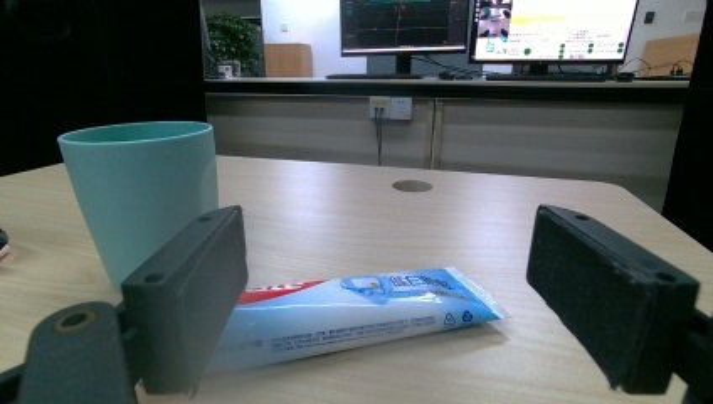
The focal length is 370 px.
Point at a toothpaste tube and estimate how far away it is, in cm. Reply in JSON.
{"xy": [308, 318], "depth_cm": 17.5}
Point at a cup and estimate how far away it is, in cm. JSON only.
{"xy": [142, 170], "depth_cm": 20.0}
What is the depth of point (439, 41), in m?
1.632
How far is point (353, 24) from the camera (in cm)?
171.9
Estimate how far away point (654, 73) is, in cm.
151.1
